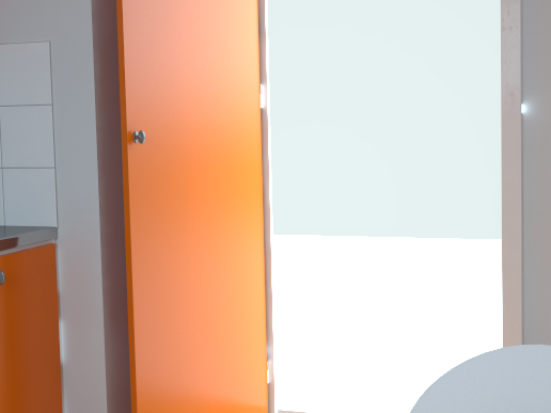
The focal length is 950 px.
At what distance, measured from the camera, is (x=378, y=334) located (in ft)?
31.7

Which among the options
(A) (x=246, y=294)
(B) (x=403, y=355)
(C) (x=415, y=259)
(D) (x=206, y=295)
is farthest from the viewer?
(C) (x=415, y=259)

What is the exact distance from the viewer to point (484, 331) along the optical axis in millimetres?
9679

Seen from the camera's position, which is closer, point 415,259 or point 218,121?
point 218,121

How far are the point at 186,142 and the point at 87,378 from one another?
79 centimetres

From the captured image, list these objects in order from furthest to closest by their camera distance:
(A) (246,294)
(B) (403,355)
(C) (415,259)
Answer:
(C) (415,259)
(B) (403,355)
(A) (246,294)

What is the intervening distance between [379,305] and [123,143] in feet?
28.3

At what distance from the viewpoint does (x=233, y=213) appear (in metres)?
3.31

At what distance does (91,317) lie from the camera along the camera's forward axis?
2.82m

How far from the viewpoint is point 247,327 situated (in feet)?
11.2

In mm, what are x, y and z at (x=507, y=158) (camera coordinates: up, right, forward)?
(164, 791, 3222)

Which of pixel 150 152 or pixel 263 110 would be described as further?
pixel 263 110

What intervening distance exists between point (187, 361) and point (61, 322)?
431 mm

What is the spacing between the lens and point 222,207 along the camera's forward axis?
3233 mm

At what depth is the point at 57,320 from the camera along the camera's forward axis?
2832 millimetres

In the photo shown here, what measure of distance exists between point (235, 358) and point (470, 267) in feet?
34.9

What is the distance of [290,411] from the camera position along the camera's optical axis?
362cm

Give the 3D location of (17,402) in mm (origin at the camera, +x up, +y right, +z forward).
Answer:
(-548, -720, 2653)

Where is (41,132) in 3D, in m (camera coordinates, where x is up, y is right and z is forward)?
(0.22, -0.70, 2.81)

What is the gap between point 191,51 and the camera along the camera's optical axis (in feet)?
9.91

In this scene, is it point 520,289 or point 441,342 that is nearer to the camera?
point 520,289

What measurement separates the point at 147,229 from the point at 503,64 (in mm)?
1332

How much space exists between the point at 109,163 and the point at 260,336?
1024 mm
